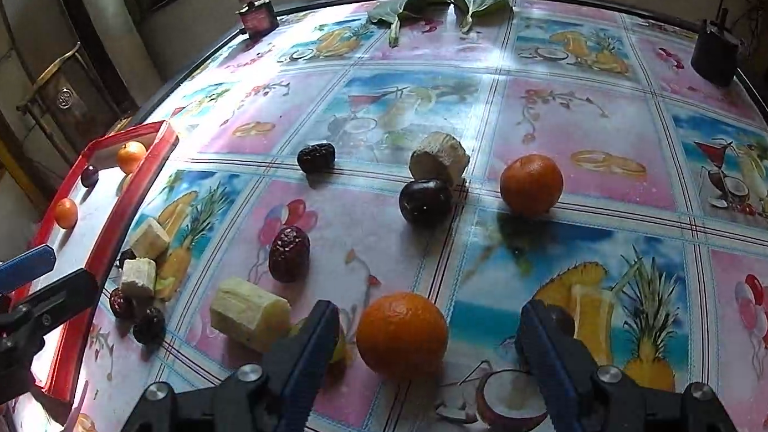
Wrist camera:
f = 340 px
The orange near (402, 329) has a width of 36 mm.
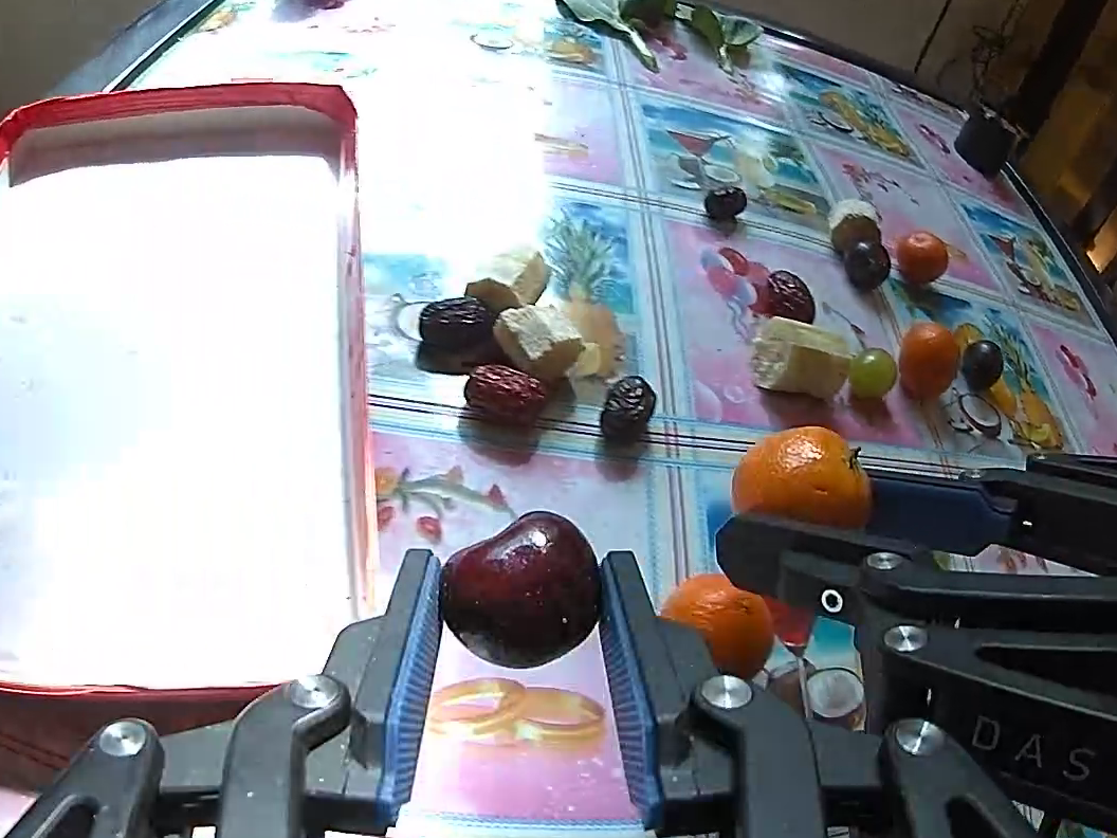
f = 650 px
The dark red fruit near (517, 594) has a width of 30 mm.
